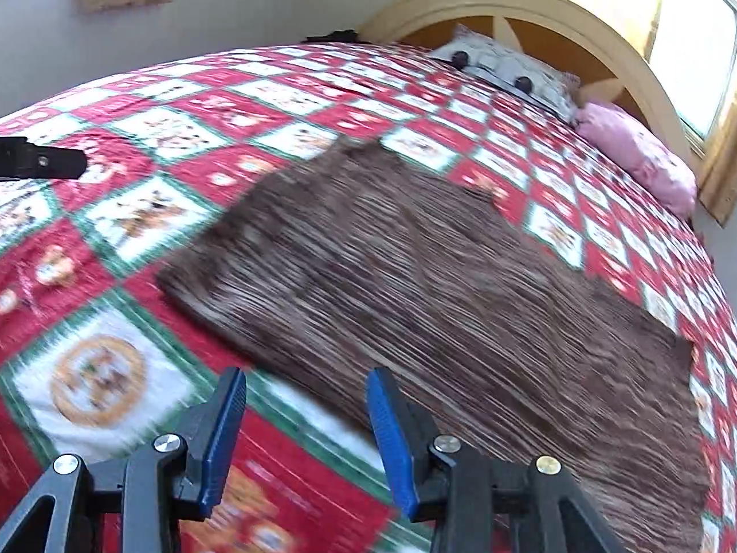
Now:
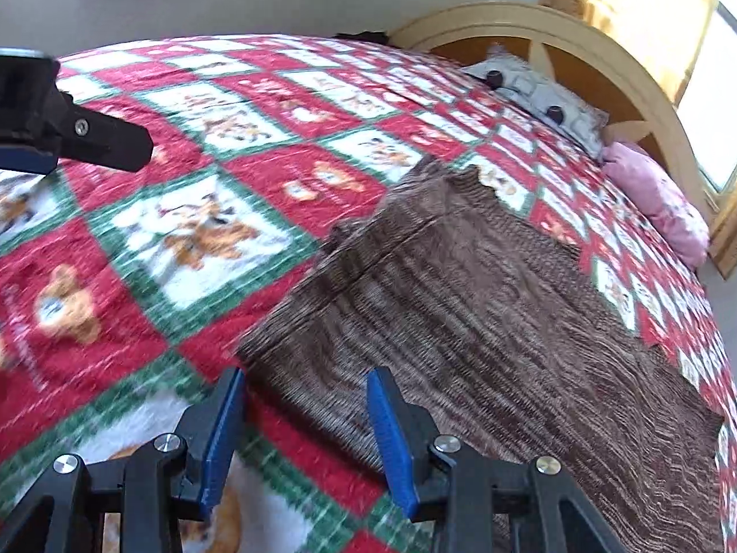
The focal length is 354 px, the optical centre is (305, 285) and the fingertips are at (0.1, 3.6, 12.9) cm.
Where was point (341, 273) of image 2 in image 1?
[227, 224]
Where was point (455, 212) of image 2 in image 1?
[342, 173]
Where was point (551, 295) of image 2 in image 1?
[444, 229]
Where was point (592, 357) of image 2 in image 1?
[484, 276]
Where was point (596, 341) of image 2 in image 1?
[494, 265]
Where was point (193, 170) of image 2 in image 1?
[144, 175]
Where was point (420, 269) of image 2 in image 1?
[287, 214]
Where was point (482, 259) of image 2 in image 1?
[359, 204]
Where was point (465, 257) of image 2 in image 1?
[334, 202]
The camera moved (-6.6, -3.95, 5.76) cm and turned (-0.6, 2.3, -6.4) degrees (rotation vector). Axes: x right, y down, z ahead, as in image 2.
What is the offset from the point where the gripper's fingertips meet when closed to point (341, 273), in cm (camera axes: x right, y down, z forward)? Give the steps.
Match in image 1: (227, 224)
Lens distortion: small
Without the rotation = (227, 224) rotated by (0.6, -2.3, 6.4) degrees = (219, 210)
Parallax in x = 219 - 341 = -122 px
Pixels from centre = 219 - 305 = -86 px
Depth = (focal length * move right - pixels from centre * move ahead) / parallax = (354 * (-6.6) - (-86) * 5.76) / (-122) = (-2336.4 - (-495.36)) / (-122) = -1841.04 / (-122) = 15.1 cm
Right of the camera = (x - centre x) * depth / focal length = (341 - 305) * 15.1 / 354 = 1.5 cm
Down from the camera = (y - centre y) * depth / focal length = (273 - 285) * 15.1 / 354 = -0.5 cm
From the fingertips = (right, down, depth) - fingertips = (1.5, -0.5, 15.1) - (0.1, 3.6, 12.9) = (1.4, -4.1, 2.2) cm
Between the fingers? no
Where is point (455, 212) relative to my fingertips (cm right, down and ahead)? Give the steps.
Match in image 1: (342, 173)
Lens distortion: too large to triangulate
Depth ~ 20.4 cm
Right of the camera ~ 9.4 cm
Down from the camera ~ -4.6 cm
From the fingertips = (right, down, depth) - fingertips = (9.4, -4.6, 20.4) - (0.1, 3.6, 12.9) = (9.3, -8.2, 7.5) cm
Between the fingers? no
